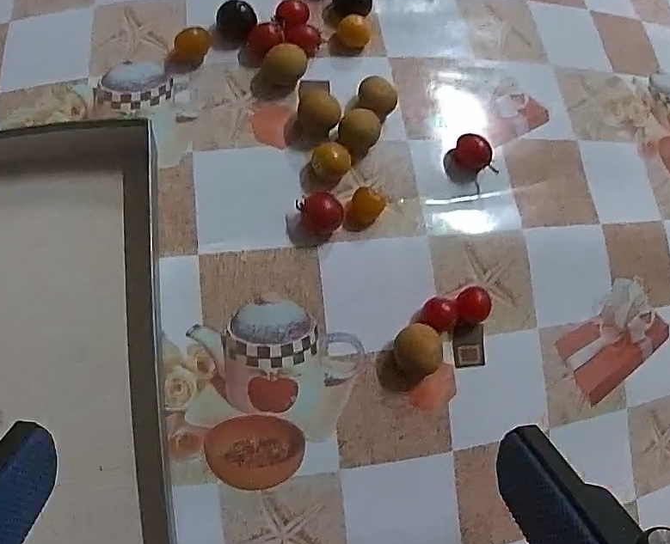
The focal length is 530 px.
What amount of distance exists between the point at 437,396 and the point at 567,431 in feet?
0.309

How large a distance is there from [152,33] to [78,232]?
14.7 cm

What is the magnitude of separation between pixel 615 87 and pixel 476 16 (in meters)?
0.128

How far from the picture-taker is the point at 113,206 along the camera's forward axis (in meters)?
0.283

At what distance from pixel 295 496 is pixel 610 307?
0.776 ft

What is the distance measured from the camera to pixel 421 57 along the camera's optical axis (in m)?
0.344

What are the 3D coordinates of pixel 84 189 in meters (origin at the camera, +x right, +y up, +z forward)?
(-0.145, 0.049, 0.283)

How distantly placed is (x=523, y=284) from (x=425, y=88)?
14.3 centimetres

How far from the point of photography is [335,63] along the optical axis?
1.089 feet

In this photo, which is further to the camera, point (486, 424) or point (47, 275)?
point (486, 424)

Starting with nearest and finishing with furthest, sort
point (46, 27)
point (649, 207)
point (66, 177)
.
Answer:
1. point (66, 177)
2. point (46, 27)
3. point (649, 207)

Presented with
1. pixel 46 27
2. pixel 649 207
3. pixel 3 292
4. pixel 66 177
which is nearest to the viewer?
pixel 3 292

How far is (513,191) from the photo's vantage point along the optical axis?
33.1cm

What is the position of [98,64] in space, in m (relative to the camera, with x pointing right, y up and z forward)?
(-0.152, 0.138, 0.305)

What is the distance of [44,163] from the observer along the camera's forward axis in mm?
282

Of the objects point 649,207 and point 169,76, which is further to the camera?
point 649,207

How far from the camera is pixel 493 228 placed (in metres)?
0.323

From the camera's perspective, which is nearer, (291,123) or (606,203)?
(291,123)

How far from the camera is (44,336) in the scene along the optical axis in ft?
0.850

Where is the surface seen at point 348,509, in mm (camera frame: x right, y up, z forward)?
(10, -130, 273)

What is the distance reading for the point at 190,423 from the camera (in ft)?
0.882

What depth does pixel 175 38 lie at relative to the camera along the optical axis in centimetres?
30.0
